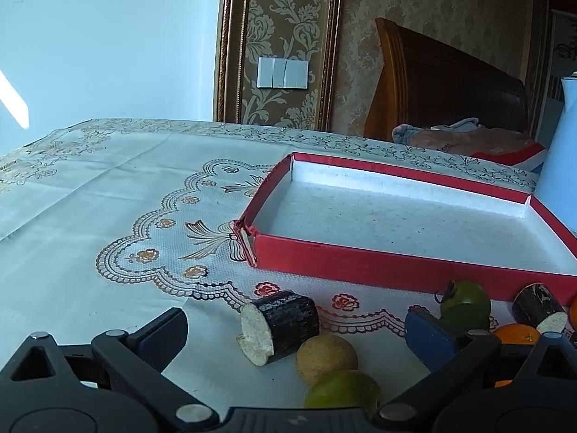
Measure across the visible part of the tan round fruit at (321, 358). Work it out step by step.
Actual size ≈ 3.0 cm
Edges: (296, 368), (353, 346)
Apparent size = √((353 - 296)² + (368 - 346)²) = 61 px
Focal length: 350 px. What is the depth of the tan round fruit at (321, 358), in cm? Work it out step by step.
Distance = focal length × actual size / apparent size = 350 × 3.0 / 61 = 17.2 cm
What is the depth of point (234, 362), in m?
0.17
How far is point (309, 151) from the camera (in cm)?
53.9
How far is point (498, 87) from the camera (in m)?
1.79
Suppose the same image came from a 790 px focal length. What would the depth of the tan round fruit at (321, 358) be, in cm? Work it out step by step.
Distance = focal length × actual size / apparent size = 790 × 3.0 / 61 = 38.9 cm
